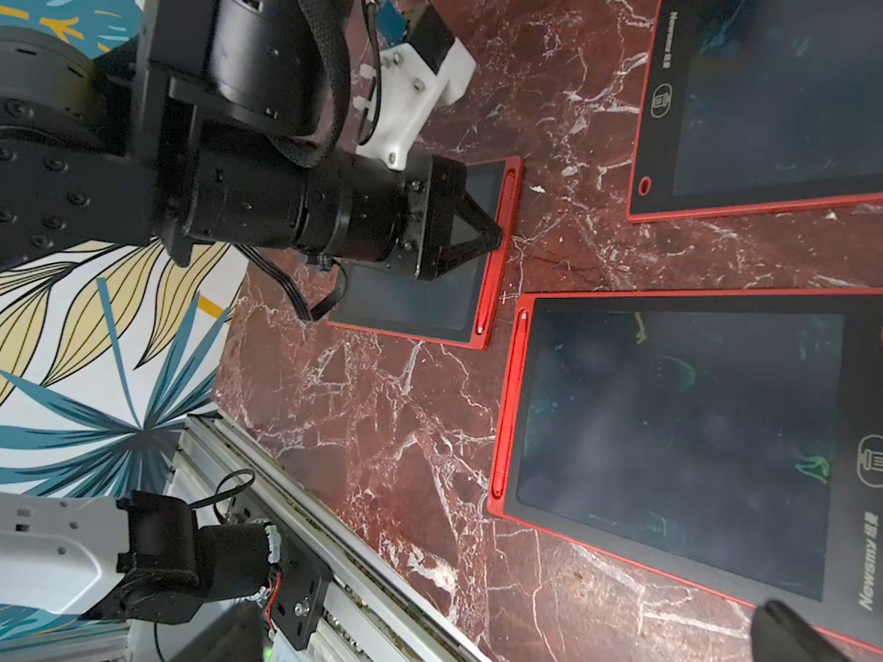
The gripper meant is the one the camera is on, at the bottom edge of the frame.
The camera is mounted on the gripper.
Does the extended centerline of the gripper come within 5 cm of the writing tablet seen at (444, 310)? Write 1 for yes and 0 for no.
0
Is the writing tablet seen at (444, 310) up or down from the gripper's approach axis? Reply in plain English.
The gripper should go down.
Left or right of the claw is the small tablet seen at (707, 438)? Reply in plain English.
Easy: right.
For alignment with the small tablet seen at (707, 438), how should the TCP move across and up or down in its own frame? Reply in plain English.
Move 10.5 cm to the right and 6.7 cm down.
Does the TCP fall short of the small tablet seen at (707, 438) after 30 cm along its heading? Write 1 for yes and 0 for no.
0
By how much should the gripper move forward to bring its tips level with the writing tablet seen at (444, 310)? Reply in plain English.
30.8 cm in the pointing direction.
